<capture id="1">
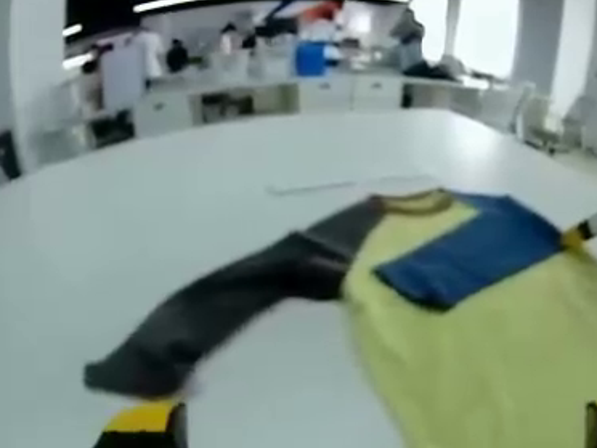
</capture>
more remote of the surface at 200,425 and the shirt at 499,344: the shirt at 499,344
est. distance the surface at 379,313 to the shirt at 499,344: 11 cm
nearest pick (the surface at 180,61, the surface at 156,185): the surface at 156,185
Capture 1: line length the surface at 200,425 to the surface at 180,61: 639 cm
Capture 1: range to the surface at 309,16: 561 cm
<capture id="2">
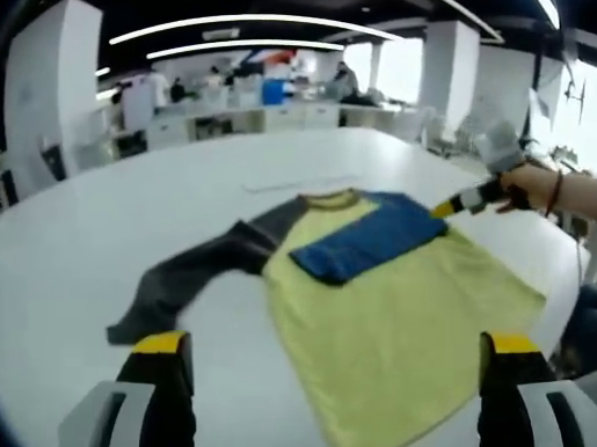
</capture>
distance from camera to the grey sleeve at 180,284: 29 cm
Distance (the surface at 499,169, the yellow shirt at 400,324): 27 cm
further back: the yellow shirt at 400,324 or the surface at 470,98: the surface at 470,98
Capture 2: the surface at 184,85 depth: 521 cm
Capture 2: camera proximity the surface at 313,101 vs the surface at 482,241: the surface at 482,241
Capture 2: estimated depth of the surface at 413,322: 24 cm
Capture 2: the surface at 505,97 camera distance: 284 cm
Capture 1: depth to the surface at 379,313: 30 cm
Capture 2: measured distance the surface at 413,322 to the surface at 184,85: 696 cm
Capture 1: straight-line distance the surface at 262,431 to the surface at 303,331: 10 cm
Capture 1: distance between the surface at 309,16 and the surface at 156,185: 627 cm
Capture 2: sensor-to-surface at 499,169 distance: 26 cm
